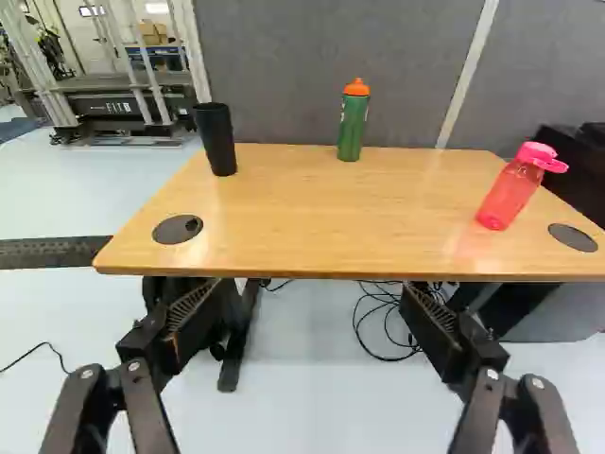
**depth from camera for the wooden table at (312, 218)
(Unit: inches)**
19 in

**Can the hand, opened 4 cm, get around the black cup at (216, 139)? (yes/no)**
no

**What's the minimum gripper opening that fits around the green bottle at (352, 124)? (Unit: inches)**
3 in

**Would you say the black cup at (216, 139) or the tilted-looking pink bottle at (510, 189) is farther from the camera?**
the black cup

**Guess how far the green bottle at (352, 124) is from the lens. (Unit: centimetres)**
64 cm

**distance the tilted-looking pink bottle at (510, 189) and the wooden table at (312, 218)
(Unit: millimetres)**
375 mm

